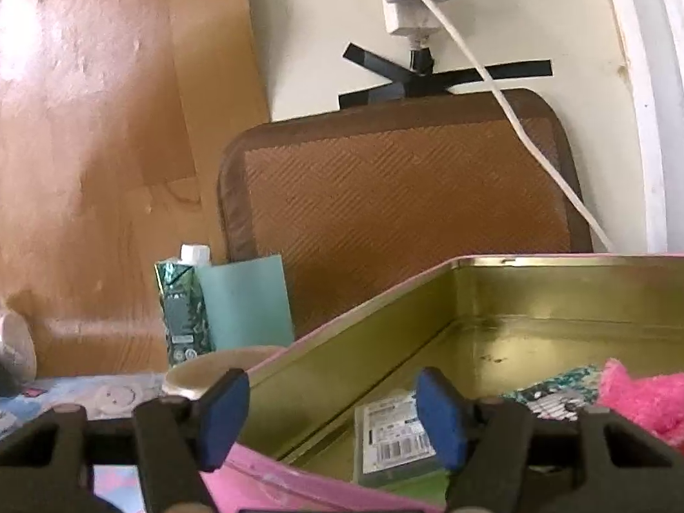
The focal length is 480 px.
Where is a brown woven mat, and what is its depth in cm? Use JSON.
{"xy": [395, 186], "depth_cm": 45.1}
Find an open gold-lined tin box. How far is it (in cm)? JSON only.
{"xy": [633, 302], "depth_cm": 32.6}
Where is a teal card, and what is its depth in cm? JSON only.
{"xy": [246, 302], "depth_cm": 41.9}
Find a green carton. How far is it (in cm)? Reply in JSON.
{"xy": [182, 311], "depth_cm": 43.6}
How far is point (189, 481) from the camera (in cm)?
6.6
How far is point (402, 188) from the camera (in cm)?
45.1
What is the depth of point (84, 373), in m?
0.525
